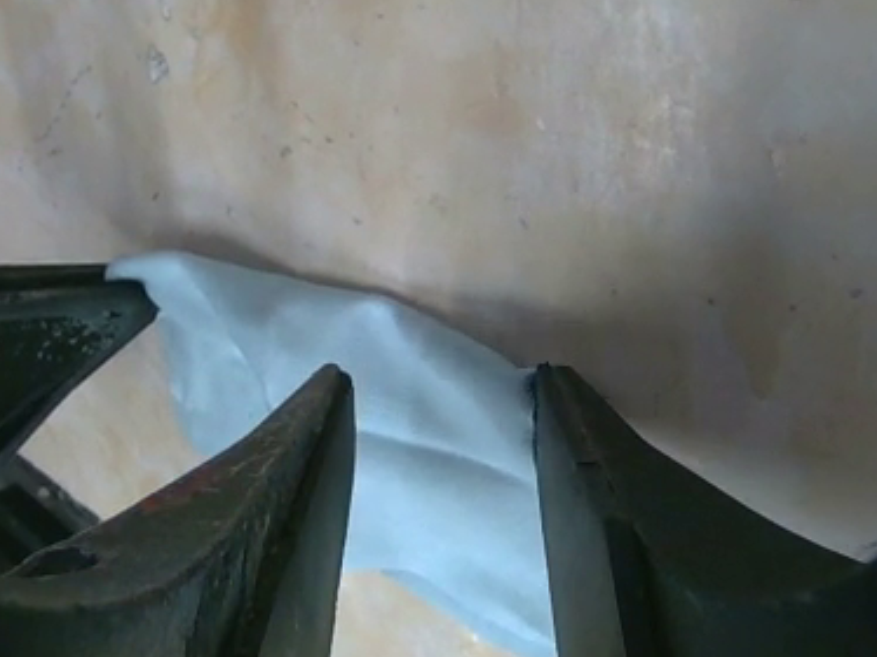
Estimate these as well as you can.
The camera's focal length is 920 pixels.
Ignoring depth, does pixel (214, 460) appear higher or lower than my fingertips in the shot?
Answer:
lower
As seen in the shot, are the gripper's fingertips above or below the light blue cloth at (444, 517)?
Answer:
above
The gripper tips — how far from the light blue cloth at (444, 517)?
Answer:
approximately 40 millimeters
